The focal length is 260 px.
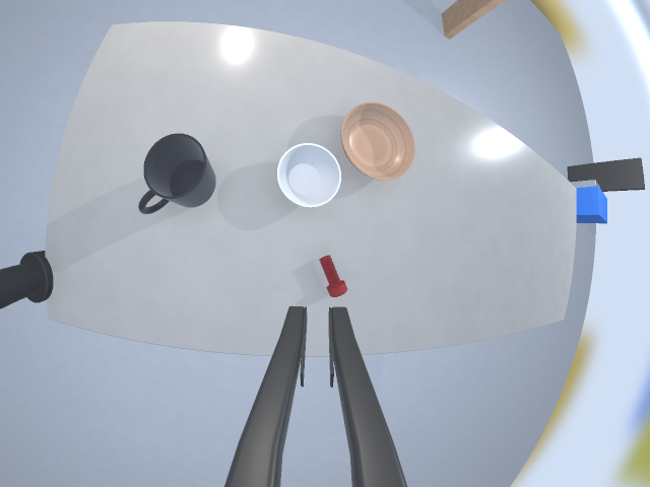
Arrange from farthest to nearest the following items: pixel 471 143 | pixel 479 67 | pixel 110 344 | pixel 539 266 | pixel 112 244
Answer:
pixel 479 67, pixel 110 344, pixel 539 266, pixel 471 143, pixel 112 244

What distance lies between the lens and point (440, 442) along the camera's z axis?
60.38 inches

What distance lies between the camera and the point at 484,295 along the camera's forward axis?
1.838 ft

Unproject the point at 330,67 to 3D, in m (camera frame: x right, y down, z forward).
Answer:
(0.010, -0.327, 0.414)

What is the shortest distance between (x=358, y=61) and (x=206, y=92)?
0.292 metres

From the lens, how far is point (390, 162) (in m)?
0.449

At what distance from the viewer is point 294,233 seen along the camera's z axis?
411 millimetres

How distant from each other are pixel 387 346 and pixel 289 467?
1364 millimetres

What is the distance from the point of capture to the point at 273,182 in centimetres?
39.7

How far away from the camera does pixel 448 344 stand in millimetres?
530

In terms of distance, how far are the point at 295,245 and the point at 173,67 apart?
38.2 cm

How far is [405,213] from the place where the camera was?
0.473 metres

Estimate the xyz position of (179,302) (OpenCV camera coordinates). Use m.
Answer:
(-0.227, 0.092, 0.360)

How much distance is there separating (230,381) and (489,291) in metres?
1.112

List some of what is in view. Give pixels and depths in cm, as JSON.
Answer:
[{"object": "bowl", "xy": [309, 175], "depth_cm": 41.0}, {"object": "mug", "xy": [177, 174], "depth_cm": 34.7}, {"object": "bolt", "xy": [334, 282], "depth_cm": 41.1}]

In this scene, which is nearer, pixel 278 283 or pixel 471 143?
pixel 278 283

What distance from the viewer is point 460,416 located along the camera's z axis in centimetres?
157.1

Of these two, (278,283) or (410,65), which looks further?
(410,65)
